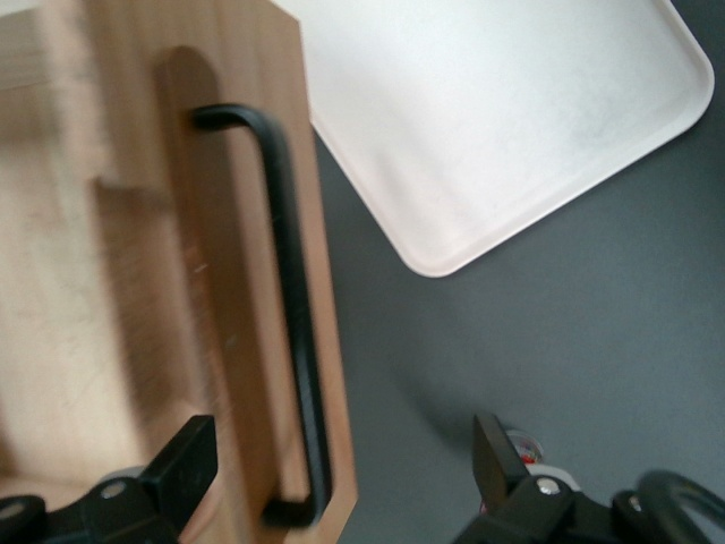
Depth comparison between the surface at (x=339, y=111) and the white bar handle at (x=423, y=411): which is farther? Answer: I can't answer that: there isn't a white bar handle in the photo.
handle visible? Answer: yes
